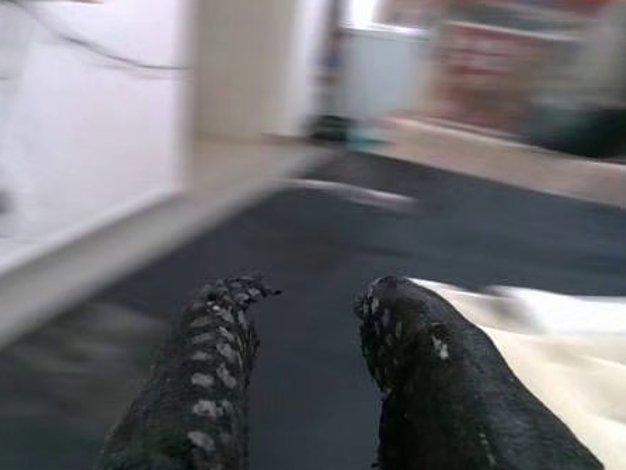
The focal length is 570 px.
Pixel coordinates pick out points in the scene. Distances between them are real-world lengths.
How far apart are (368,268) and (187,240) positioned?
157mm

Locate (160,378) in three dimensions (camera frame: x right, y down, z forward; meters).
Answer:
(-0.019, 0.018, 0.067)

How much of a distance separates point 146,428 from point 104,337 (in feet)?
0.971

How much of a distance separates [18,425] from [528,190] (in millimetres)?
774

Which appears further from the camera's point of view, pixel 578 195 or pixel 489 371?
pixel 578 195

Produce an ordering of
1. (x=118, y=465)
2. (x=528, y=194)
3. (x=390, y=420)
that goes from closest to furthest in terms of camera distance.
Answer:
(x=118, y=465) → (x=390, y=420) → (x=528, y=194)

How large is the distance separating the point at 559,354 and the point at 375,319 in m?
0.282

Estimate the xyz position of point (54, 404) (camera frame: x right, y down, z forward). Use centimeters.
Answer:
(-13.1, 8.6, 27.3)

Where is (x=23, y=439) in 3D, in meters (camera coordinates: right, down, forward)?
(-0.135, 0.095, 0.248)

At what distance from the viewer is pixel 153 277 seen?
41.3cm

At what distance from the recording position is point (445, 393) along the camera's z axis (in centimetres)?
6.9

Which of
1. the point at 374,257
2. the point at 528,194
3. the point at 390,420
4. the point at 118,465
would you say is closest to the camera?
the point at 118,465

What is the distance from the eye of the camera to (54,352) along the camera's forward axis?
31.1 centimetres

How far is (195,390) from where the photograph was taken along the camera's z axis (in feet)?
0.211

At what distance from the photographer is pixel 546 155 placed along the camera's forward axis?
1.027 m

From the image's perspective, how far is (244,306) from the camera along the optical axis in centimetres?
8.8

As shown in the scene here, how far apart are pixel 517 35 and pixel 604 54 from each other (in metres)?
0.137

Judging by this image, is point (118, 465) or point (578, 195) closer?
point (118, 465)

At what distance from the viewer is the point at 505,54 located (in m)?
1.021

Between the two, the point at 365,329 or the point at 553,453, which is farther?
the point at 365,329

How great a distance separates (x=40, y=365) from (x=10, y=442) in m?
0.060

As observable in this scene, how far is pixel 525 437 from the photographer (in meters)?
0.061

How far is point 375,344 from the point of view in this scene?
3.51 inches
